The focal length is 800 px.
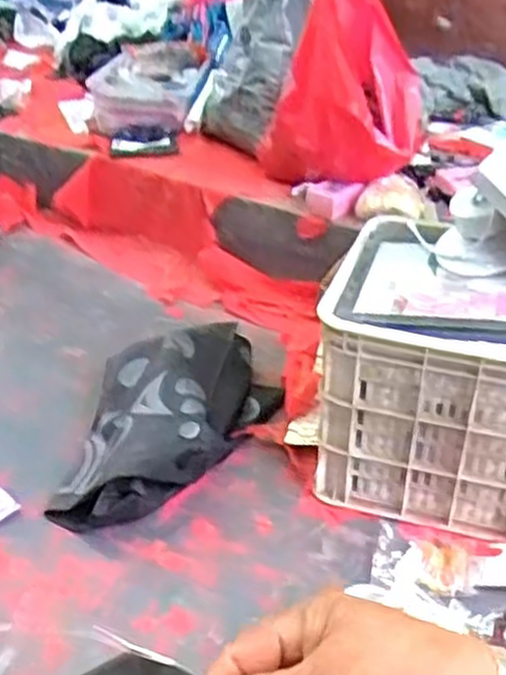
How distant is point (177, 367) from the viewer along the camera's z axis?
128.1 cm

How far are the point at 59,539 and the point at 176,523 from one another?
16.2 centimetres

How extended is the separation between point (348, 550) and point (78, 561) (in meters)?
0.36

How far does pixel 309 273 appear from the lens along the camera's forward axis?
1643 millimetres

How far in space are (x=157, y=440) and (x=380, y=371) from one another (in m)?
0.32

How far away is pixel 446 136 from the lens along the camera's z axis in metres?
1.97

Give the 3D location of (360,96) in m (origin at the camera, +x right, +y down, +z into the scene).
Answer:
(0.200, -0.439, 1.517)

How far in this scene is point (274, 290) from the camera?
5.559 feet

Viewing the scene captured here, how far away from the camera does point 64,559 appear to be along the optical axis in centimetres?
103.8

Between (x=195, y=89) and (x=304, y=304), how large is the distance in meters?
0.76

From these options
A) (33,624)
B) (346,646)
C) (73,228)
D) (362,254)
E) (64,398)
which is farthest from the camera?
(73,228)

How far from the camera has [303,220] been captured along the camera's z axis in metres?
1.61

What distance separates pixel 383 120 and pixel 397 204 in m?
0.18

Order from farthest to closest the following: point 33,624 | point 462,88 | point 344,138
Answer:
point 462,88
point 344,138
point 33,624

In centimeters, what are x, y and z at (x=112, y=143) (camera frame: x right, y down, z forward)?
(-33.4, -45.9, 199.6)

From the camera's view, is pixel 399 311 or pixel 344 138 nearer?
pixel 399 311

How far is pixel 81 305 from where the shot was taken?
1695 millimetres

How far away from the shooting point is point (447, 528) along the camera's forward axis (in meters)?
1.08

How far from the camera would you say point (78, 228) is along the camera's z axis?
2026 millimetres

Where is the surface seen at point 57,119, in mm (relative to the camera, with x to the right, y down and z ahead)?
(-515, -569, 2220)

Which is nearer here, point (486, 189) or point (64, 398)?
point (486, 189)

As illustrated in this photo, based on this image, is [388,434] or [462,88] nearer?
[388,434]

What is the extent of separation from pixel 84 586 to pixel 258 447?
0.37 meters
